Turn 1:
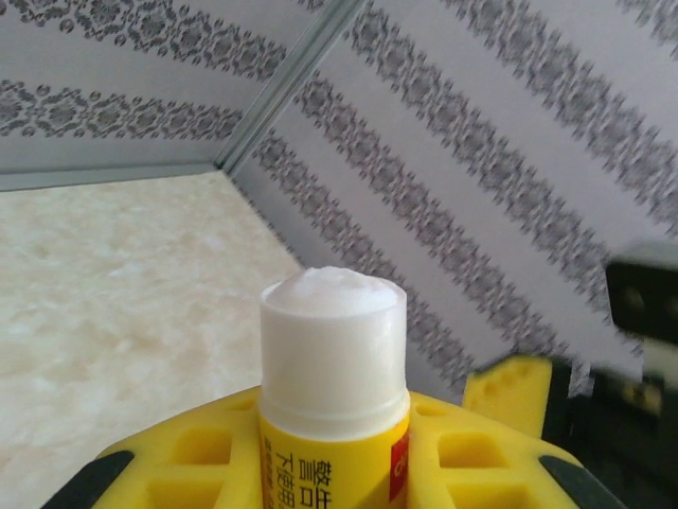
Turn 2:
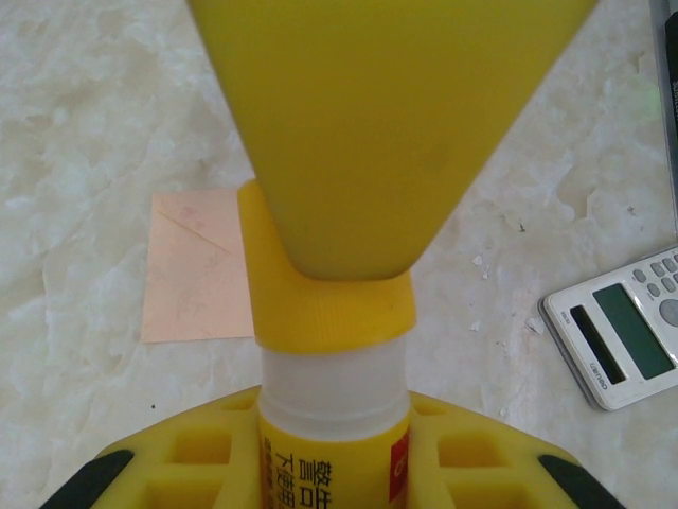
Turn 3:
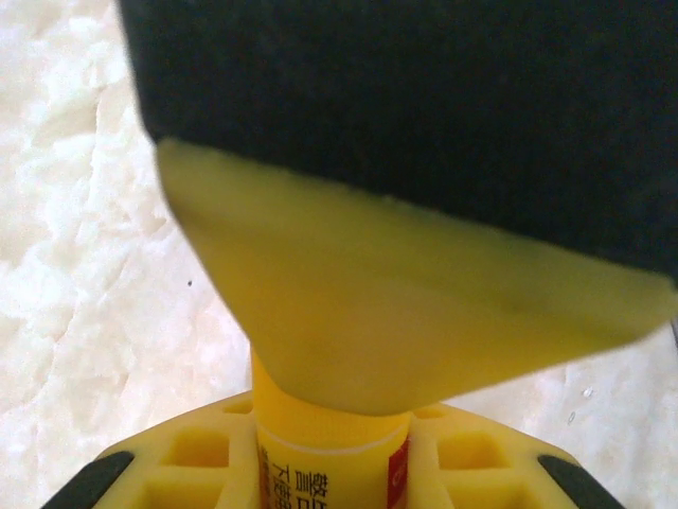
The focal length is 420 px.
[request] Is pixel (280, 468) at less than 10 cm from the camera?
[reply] yes
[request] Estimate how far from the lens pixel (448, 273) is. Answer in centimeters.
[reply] around 2.7 cm
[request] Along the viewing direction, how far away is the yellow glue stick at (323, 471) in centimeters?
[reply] around 5.9 cm
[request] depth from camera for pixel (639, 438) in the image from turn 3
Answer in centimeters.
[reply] around 21.1 cm
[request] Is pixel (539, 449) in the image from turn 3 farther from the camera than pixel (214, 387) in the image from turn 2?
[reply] no
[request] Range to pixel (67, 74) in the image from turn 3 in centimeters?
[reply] around 25.9 cm
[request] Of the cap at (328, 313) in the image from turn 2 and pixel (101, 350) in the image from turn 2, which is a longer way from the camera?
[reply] pixel (101, 350) in the image from turn 2
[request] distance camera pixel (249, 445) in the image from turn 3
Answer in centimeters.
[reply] around 6.7 cm
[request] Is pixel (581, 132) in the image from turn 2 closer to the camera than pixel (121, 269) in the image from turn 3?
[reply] no
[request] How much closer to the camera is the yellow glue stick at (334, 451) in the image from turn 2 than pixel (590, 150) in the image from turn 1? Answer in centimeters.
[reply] 50.8 cm
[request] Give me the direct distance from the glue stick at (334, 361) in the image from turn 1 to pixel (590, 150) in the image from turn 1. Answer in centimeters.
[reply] around 64.3 cm
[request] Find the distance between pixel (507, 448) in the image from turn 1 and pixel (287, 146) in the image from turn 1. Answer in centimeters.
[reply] around 74.5 cm
